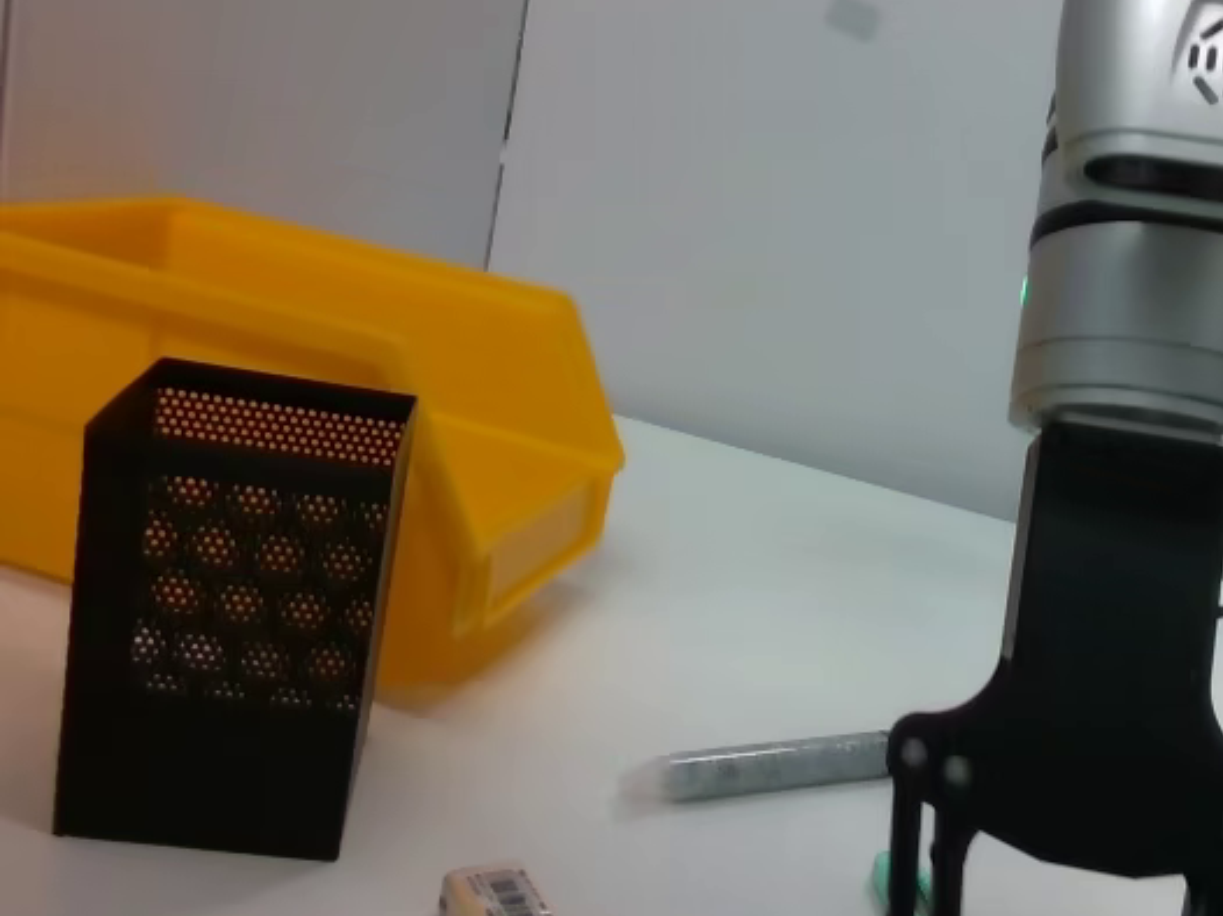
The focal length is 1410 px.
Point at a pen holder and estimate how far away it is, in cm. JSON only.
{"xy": [240, 489], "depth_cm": 34.2}
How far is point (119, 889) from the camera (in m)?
0.348
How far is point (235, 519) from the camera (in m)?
0.345
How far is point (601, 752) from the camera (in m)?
0.463
